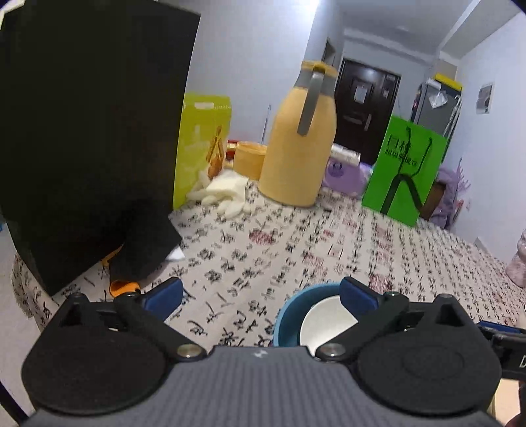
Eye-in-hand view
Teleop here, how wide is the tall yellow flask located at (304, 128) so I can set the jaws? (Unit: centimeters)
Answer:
13.4cm
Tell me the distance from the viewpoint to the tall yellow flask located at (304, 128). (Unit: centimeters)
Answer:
44.4cm
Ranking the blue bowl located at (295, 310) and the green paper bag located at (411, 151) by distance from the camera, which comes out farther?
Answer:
The green paper bag
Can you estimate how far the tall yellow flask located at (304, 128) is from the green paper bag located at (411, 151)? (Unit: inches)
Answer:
13.3in
